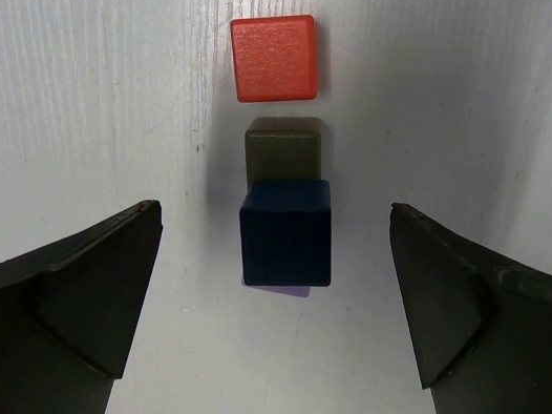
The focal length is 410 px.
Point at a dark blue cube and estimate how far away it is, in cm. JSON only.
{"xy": [285, 214], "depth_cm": 13.2}
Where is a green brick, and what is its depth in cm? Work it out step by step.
Location: (282, 146)
Opposite edges: (246, 152), (320, 152)
Span in the image = 320 - 246 = 74 px
Actual span ≈ 2.9 cm
Distance = focal length · actual span / span in the image = 410 · 2.9 / 74 = 16.1 cm
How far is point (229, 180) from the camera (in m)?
0.195
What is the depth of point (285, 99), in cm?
15.3
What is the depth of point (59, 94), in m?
0.188
